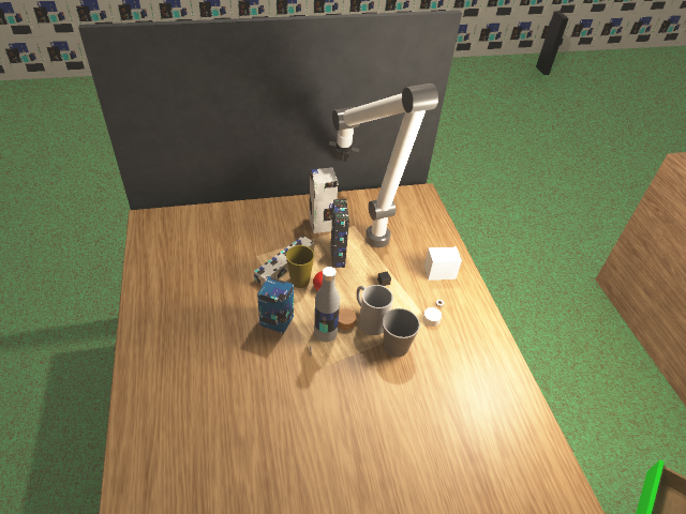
<question>What's the depth of the mug seen at (371, 314) in this frame?</question>
<answer>The mug seen at (371, 314) lies at roughly 4.4 feet from the camera.</answer>
<question>Guess how far pixel (374, 72) is from the lens.</question>
<answer>Pixel (374, 72) appears at a camera distance of 5.3 feet.</answer>
<question>In this picture, how far from the camera is the box seen at (276, 304)?</question>
<answer>The z-distance from the camera to the box seen at (276, 304) is 4.3 feet.</answer>
<question>Estimate the camera's range to the cup seen at (300, 271).</question>
<answer>The cup seen at (300, 271) is at a depth of 4.7 feet.</answer>
